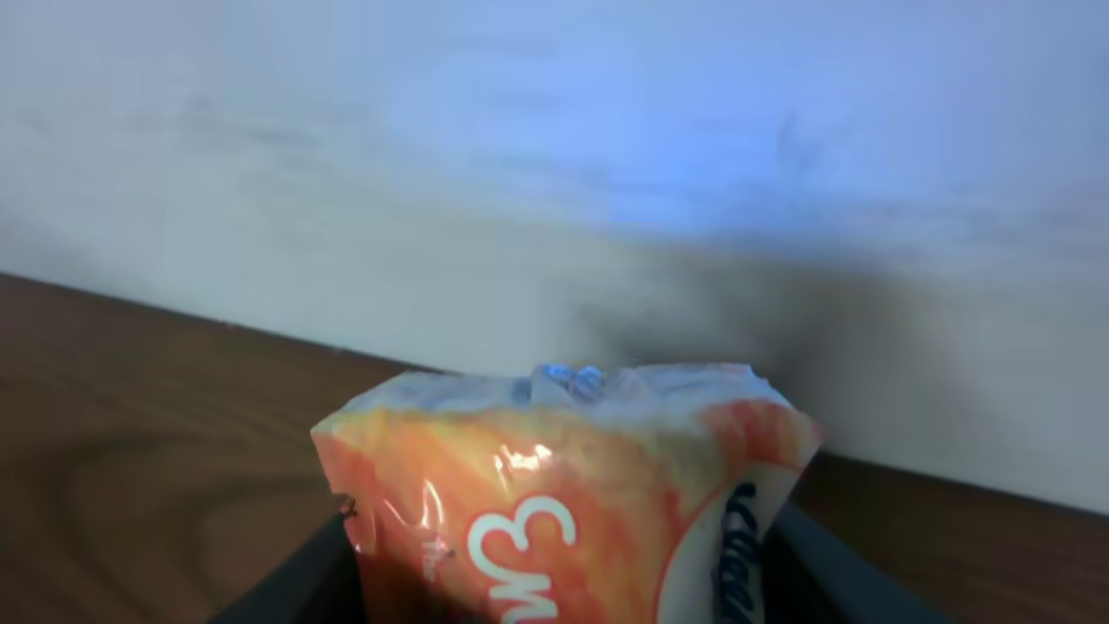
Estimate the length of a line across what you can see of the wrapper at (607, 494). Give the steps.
Real span ~ 5.3 cm
Endpoints: (341, 497), (788, 493)
Apparent span = sqrt((788 - 341)**2 + (497 - 493)**2) = 447 px
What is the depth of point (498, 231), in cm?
19.9
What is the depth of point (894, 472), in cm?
25.0
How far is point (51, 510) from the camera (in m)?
0.27
